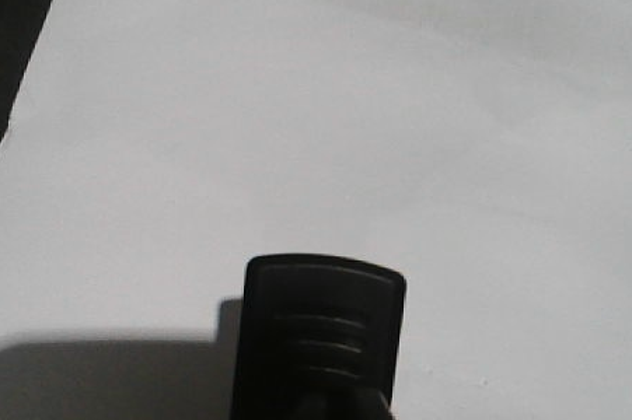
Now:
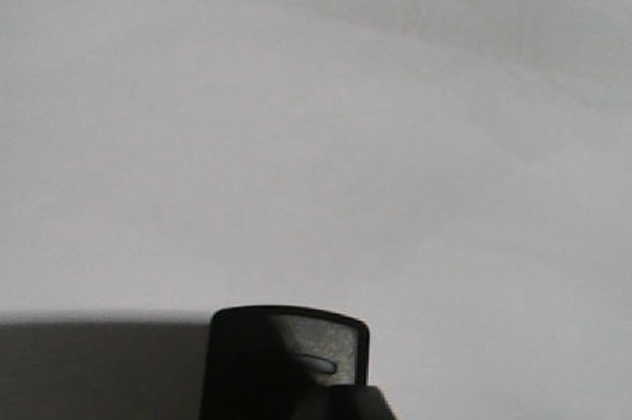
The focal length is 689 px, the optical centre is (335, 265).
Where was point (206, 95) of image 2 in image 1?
[248, 76]
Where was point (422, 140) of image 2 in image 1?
[433, 118]
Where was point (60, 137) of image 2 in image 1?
[126, 108]
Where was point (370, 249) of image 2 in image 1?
[385, 209]
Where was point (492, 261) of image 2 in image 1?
[491, 222]
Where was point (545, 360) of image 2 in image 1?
[535, 307]
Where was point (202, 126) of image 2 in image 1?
[244, 102]
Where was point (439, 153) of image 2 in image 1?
[447, 129]
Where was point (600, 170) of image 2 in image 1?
[588, 146]
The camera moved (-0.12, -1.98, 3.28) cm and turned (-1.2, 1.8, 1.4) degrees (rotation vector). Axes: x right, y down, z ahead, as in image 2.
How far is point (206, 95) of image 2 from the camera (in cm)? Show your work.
In image 1: (248, 76)
Lens distortion: small
Corrected for the turn = (248, 76) rotated by (1.2, -1.8, -1.4) degrees = (220, 62)
Disparity in y = 62 − 95 = -33 px
Pixels from centre = 62 − 265 = -203 px
Depth = (focal length × move down − pixels from centre × move ahead) ÷ disparity = (689 × (-1.98) − (-203) × 3.28) ÷ (-33) = (-1364.22 − (-665.84)) ÷ (-33) = -698.38 ÷ (-33) = 21.2 cm
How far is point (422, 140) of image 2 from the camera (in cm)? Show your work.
In image 1: (433, 118)
Lens distortion: small
Corrected for the turn = (433, 118) rotated by (1.2, -1.8, -1.4) degrees = (408, 101)
Disparity in y = 101 − 140 = -39 px
Pixels from centre = 101 − 265 = -164 px
Depth = (focal length × move down − pixels from centre × move ahead) ÷ disparity = (689 × (-1.98) − (-164) × 3.28) ÷ (-39) = (-1364.22 − (-537.92)) ÷ (-39) = -826.3 ÷ (-39) = 21.2 cm
